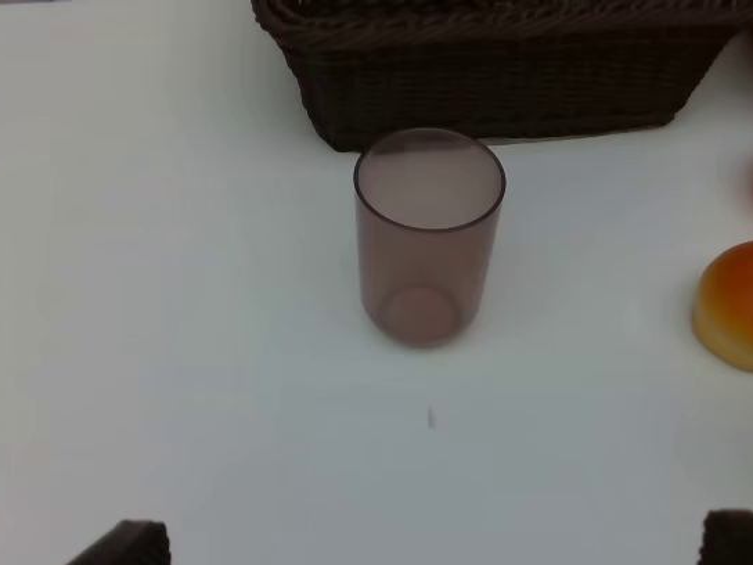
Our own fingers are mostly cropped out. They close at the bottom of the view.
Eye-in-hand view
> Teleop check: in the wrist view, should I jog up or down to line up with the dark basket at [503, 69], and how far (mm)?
That's 28 mm up, gripper frame.
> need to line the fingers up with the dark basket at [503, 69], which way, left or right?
It's right for the dark basket at [503, 69].
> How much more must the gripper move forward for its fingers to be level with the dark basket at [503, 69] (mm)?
397 mm from the fingertips.
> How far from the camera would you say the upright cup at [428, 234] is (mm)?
Depth: 352 mm.
